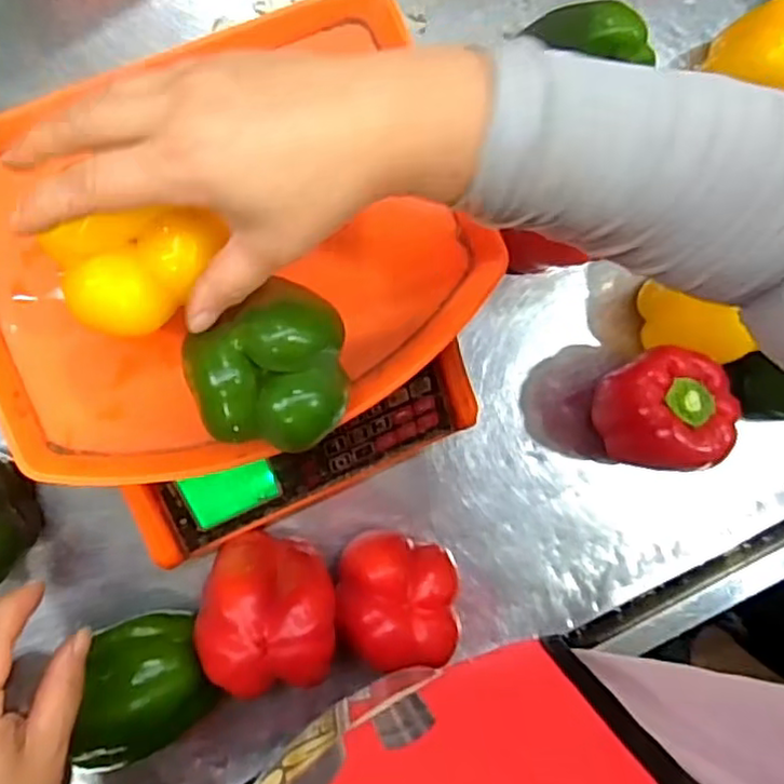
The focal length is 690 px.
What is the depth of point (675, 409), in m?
0.45
